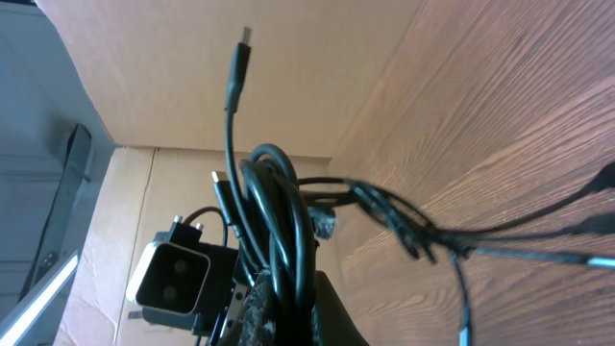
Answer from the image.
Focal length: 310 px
Estimate the distance between the camera and pixel column 27, row 47. Measure in m.

2.78 m.

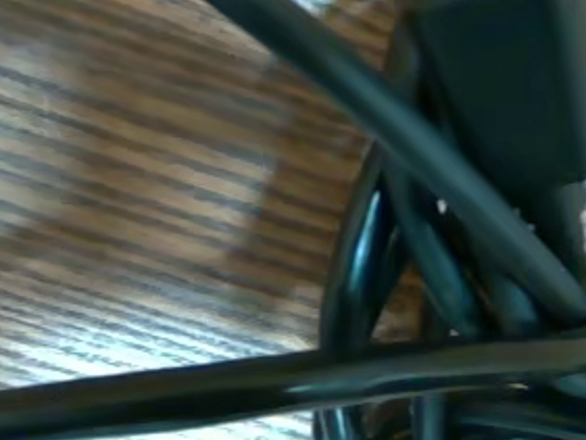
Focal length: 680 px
Estimate the distance between the camera and pixel column 184, row 355. Measure in m.

0.11 m.

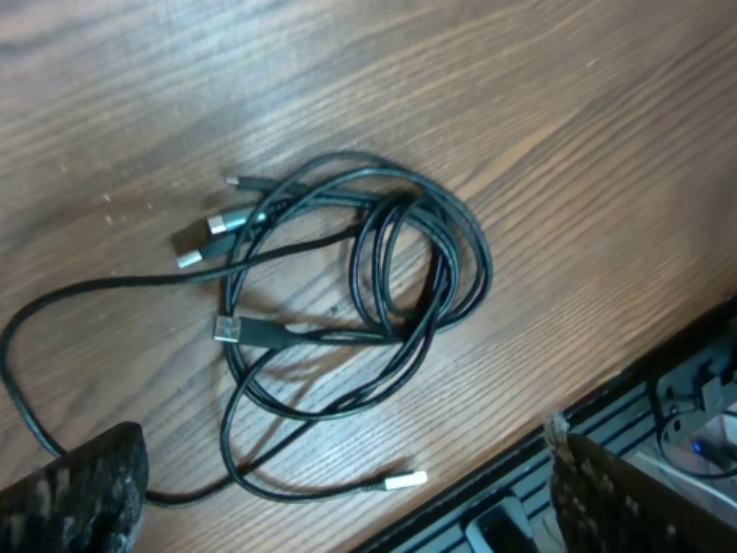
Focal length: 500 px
Estimate the distance between the camera and pixel column 558, row 374. Measure in m.

0.37 m.

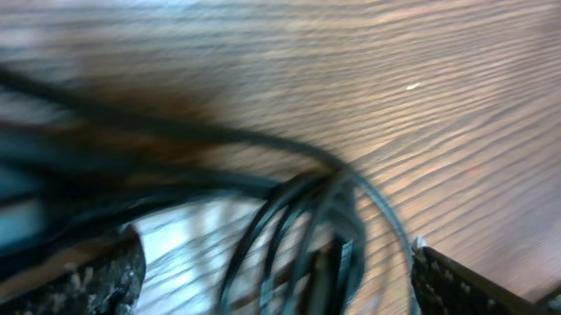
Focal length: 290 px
Estimate the distance between the camera and pixel column 312, row 278. Measure in m.

0.13 m.

